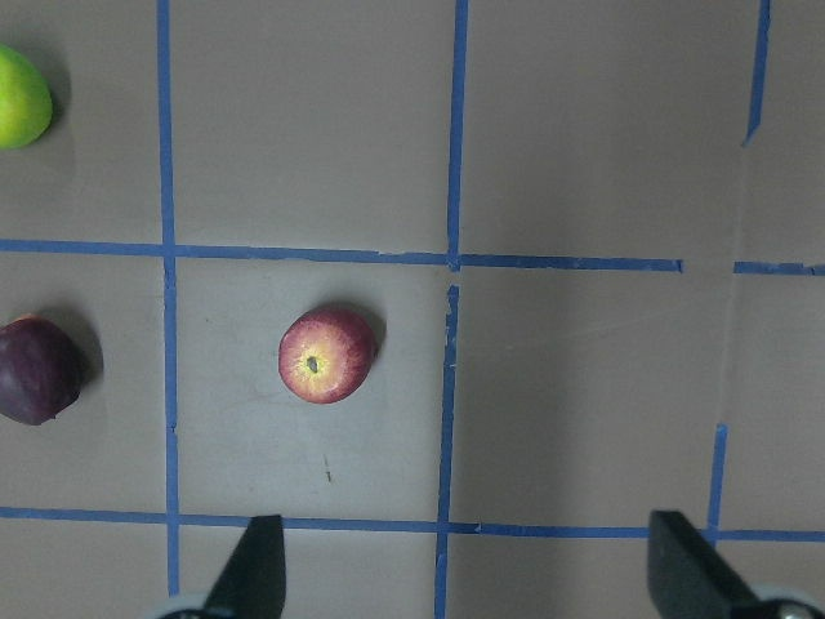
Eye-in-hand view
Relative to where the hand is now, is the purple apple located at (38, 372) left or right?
left

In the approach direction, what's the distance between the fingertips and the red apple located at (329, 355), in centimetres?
approx. 29.1 cm

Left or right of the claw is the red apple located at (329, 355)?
left

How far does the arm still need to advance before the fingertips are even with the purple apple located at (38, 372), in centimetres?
approx. 29.7 cm

